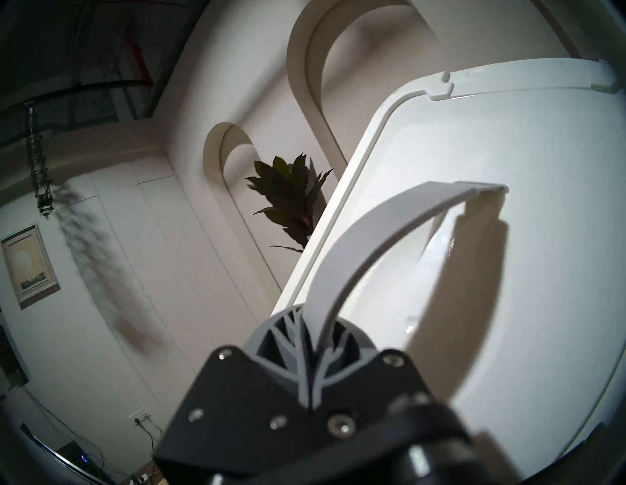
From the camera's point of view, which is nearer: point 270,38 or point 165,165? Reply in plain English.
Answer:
Point 270,38, by the look of it.
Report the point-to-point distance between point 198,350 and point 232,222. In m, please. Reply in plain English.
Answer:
Around 1.25 meters, point to point.
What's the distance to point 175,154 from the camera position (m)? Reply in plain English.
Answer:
Point 175,154 sits about 2.43 meters away.
